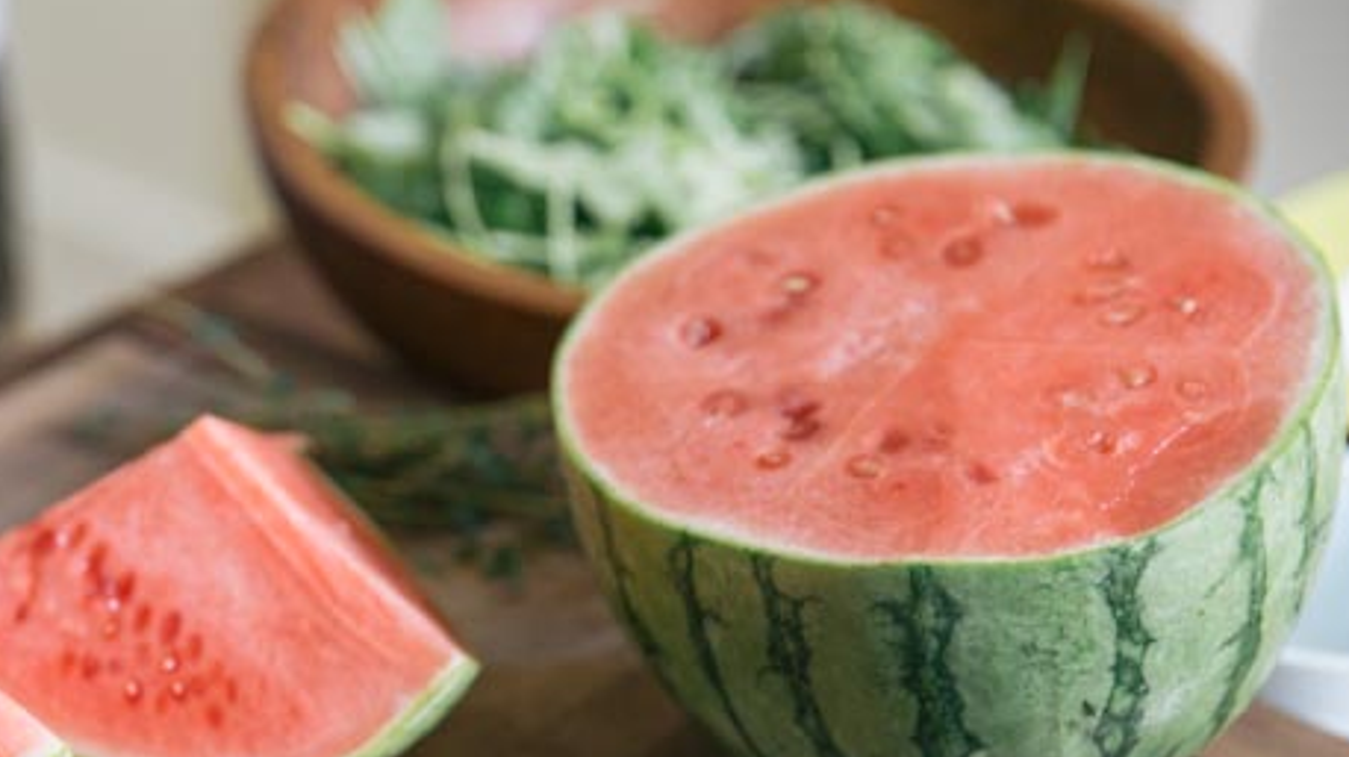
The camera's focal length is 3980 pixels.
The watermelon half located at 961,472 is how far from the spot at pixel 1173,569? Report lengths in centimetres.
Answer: ~6.3 cm
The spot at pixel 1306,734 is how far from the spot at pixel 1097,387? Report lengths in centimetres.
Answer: ~15.8 cm
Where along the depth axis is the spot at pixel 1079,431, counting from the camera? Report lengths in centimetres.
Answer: Maybe 106.8 cm.
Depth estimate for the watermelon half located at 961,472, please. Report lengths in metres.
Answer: That's 1.064 m.
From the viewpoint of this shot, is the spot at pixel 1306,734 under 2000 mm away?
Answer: Yep.
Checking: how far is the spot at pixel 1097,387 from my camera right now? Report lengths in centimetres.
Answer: The spot at pixel 1097,387 sits about 107.8 cm away.
